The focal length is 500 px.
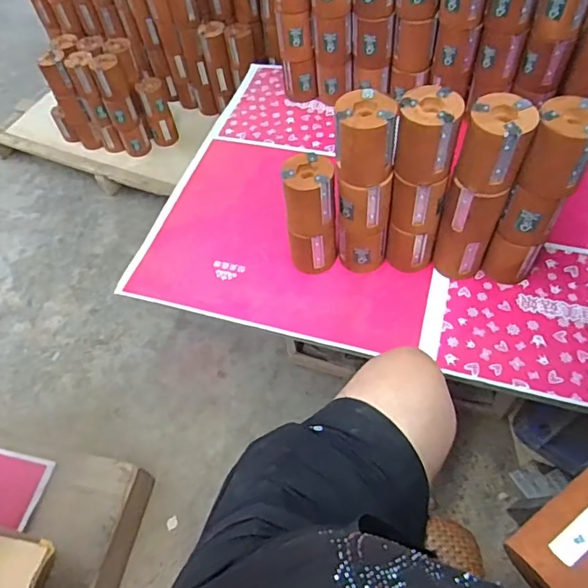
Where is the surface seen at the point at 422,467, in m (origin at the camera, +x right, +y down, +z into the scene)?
(0.138, 0.185, 0.537)

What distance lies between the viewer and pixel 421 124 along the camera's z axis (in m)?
0.57

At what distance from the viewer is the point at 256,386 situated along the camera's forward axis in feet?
3.99

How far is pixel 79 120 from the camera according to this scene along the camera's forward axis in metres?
1.50

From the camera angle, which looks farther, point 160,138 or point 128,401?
point 160,138

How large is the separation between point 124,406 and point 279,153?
0.71 m

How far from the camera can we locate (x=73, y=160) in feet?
5.10

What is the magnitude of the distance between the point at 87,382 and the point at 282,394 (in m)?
0.49

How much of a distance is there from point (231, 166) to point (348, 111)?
17.60 inches

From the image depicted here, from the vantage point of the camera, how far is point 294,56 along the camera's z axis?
1008 mm

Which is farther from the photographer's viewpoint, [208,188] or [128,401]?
[128,401]

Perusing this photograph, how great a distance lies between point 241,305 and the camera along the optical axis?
32.40 inches

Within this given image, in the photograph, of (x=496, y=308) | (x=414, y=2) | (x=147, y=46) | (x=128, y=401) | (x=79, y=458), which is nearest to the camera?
(x=496, y=308)

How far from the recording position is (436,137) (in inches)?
23.18

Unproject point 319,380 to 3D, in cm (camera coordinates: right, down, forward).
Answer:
(6.1, 20.6, 120.3)

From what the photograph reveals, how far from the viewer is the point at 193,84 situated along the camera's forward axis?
1556 millimetres

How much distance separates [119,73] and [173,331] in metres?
0.73

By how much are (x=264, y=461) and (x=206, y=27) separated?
4.178 feet

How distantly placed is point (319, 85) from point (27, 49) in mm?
1613

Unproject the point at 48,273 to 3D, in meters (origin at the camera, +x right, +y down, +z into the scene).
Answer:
(-0.703, -0.059, 1.433)

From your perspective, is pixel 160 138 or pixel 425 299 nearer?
pixel 425 299

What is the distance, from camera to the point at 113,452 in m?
1.16

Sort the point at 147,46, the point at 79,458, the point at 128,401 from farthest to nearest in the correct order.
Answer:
the point at 147,46 > the point at 128,401 > the point at 79,458
